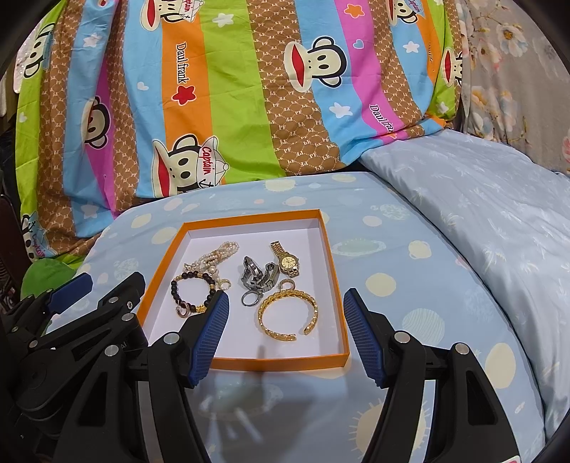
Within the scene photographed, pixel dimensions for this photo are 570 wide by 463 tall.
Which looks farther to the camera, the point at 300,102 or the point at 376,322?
the point at 300,102

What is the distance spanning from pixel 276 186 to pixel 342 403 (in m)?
0.395

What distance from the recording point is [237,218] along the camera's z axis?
315 millimetres

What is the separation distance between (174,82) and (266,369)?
68.1 cm

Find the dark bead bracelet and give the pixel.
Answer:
(189, 289)

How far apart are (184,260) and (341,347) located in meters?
0.237

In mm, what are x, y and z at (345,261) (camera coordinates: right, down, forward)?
(73, 26, 264)

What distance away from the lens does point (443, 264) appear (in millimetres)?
235

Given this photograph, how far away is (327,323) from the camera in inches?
7.91

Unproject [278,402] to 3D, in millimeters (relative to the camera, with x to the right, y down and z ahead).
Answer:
(-6, 133, 145)

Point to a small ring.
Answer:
(251, 297)

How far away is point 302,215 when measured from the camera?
0.311m

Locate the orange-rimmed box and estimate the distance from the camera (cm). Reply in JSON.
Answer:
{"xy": [249, 363], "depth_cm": 15.5}

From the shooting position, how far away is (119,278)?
0.273 metres

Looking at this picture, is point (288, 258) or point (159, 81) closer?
point (288, 258)

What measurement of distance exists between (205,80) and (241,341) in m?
0.635

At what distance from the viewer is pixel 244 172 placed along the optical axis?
52.3 cm

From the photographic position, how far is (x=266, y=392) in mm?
153

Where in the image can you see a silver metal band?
[258, 276]

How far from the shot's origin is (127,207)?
522 millimetres

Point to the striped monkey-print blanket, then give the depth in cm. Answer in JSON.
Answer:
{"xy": [232, 89], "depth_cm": 48.8}

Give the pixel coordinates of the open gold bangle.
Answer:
(287, 313)

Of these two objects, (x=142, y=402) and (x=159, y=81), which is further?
(x=159, y=81)
